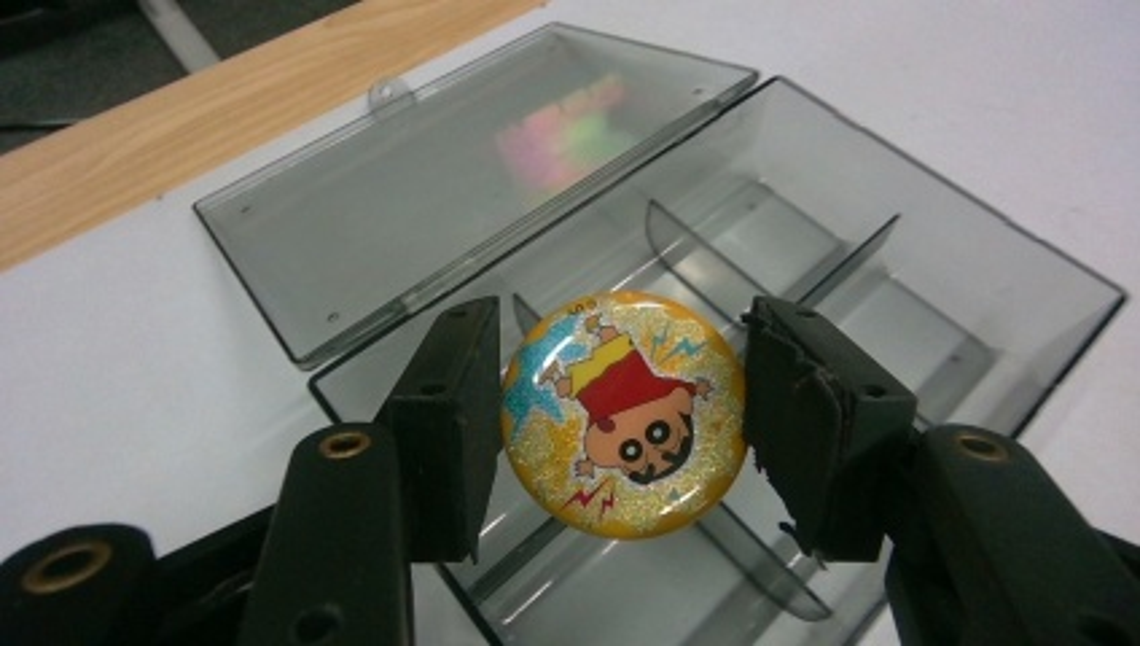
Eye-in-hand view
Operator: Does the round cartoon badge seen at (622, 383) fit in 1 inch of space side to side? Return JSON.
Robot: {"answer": false}
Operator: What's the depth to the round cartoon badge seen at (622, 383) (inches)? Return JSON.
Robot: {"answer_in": 3.6}
